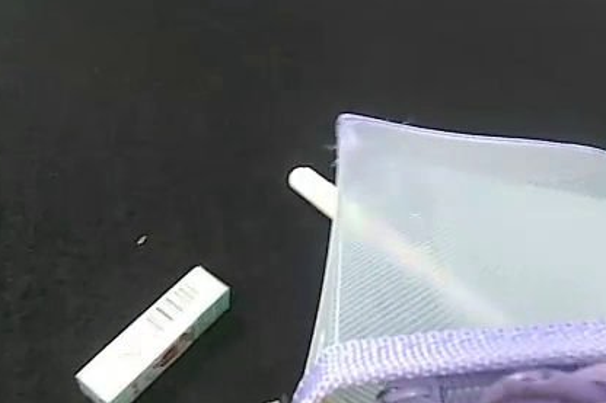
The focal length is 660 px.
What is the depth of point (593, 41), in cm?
36.5
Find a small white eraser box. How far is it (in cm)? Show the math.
Position in the image: (153, 341)
Edges: (91, 399), (218, 279)
Span in pixels = sqrt((218 - 91)^2 + (399 - 279)^2) = 175 px
Physical span ≈ 5.9 cm
Depth = focal length * physical span / span in pixels = 660 * 5.9 / 175 = 22.3 cm
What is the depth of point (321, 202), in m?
0.281
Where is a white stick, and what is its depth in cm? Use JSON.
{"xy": [312, 186], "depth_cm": 28.4}
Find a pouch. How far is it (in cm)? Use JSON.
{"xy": [529, 266], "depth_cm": 25.3}
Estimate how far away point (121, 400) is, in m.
0.223
